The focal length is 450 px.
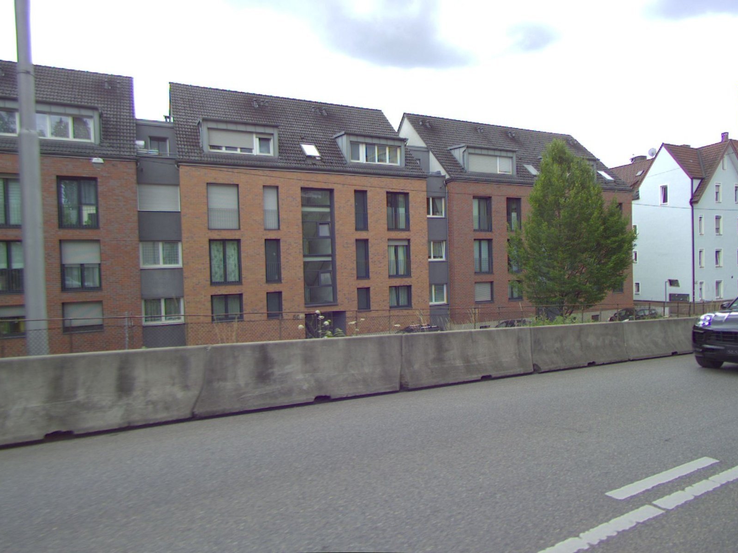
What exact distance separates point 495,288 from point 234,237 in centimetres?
1776

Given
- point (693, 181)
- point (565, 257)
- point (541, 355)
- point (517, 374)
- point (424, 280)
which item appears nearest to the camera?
point (517, 374)

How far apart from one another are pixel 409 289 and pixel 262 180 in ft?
35.4

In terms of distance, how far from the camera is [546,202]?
53.7ft

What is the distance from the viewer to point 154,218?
22.4 metres

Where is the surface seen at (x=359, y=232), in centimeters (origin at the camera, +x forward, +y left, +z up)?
(2665, 56, 251)

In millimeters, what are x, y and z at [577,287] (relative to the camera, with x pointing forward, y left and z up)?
(16296, -7360, -385)

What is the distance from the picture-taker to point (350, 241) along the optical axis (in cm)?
2641

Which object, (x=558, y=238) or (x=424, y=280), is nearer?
(x=558, y=238)

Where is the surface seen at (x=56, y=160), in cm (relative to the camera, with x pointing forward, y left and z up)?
(1993, 1402, 502)

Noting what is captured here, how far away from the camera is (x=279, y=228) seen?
2447 cm

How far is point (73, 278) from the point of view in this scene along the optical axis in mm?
20601

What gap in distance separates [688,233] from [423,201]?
27.6m

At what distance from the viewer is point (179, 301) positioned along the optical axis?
23158mm

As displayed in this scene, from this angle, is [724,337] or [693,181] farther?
[693,181]

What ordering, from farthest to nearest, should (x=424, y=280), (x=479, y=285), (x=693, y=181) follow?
(x=693, y=181)
(x=479, y=285)
(x=424, y=280)

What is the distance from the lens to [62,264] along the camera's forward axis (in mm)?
20358

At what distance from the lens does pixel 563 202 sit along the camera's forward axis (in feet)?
55.1

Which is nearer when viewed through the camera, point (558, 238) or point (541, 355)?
point (541, 355)

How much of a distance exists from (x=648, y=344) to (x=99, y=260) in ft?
70.7

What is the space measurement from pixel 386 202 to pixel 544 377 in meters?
21.0

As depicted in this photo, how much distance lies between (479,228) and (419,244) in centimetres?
485

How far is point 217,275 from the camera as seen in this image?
23427 mm
